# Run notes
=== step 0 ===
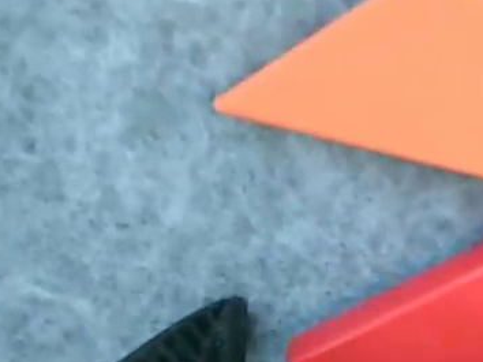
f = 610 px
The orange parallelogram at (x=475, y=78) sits 3.4 inches from the camera.
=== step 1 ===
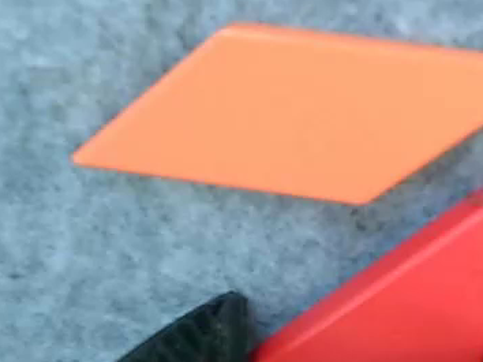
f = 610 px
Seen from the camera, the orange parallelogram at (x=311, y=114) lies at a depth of 3.6 inches.
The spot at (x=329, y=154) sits 3.7 inches from the camera.
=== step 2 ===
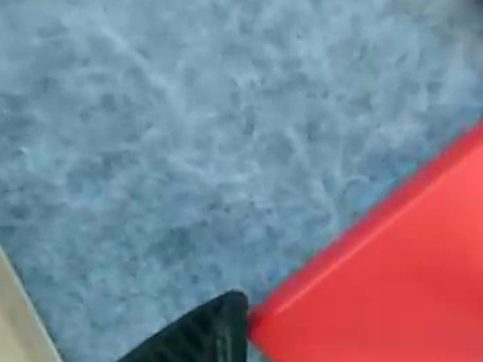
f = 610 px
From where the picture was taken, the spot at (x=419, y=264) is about 4.2 inches away.
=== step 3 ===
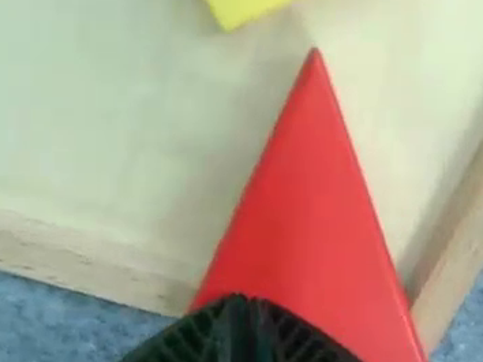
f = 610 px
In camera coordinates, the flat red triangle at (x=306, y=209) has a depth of 4.4 inches.
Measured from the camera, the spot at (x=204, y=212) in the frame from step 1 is 4.3 inches away.
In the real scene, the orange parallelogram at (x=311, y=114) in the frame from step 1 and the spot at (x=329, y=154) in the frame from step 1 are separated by 0.3 inches, point to point.
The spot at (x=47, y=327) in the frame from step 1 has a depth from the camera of 4.9 inches.
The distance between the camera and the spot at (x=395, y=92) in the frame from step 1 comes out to 3.5 inches.
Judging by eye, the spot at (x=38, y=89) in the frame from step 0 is 4.3 inches from the camera.
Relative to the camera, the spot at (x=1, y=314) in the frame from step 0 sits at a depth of 5.0 inches.
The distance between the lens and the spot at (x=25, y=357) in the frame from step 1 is 5.0 inches.
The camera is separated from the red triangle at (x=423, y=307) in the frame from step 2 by 4.3 inches.
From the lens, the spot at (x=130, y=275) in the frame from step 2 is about 4.8 inches away.
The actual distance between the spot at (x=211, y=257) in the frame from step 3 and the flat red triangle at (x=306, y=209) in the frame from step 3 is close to 1.1 inches.
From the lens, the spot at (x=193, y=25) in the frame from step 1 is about 3.9 inches away.
